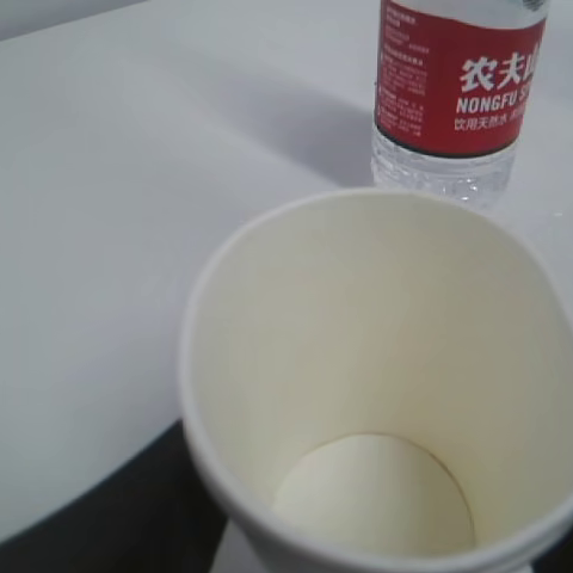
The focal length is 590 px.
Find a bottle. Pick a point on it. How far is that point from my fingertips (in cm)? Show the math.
Where the fingertips would meet: pixel (382, 421), depth: about 12.0 cm
Bottle: pixel (457, 59), depth: about 21.4 cm
Forward = object depth - fingertip depth = 21.4 - 12.0 = 9.4 cm
Right of the fingertips: about 2.9 cm
Down from the fingertips: about -10.7 cm
Straight-line distance = sqrt(forward^2 + right^2 + down^2) = sqrt(9.4^2 + 2.9^2 + (-10.7)^2) = 14.5 cm
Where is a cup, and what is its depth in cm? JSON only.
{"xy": [390, 400], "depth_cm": 15.4}
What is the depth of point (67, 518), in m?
0.075
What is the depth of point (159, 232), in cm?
24.6
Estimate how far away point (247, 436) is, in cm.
12.0
